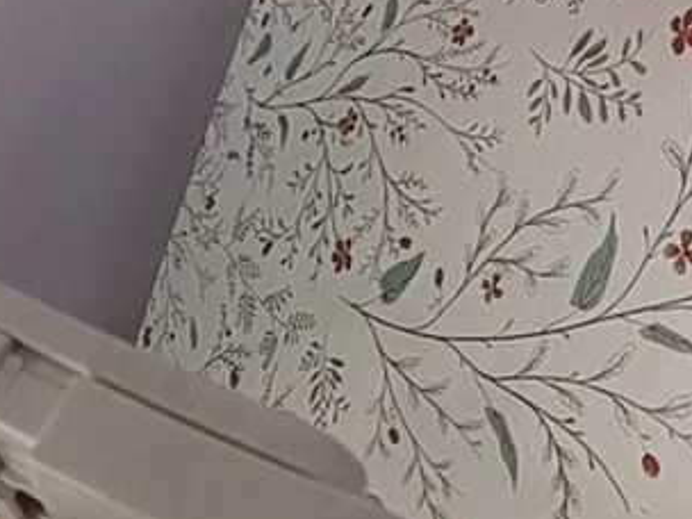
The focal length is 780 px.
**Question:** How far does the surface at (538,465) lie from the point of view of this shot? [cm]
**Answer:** Approx. 26.7 cm

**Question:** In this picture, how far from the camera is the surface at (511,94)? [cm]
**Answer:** Approx. 32.0 cm

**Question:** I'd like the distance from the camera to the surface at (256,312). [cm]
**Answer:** Approx. 45.6 cm

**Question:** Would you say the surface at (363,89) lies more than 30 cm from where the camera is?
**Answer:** Yes

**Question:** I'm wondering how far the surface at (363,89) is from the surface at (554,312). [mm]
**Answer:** Approx. 188 mm

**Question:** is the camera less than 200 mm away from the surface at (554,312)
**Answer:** No

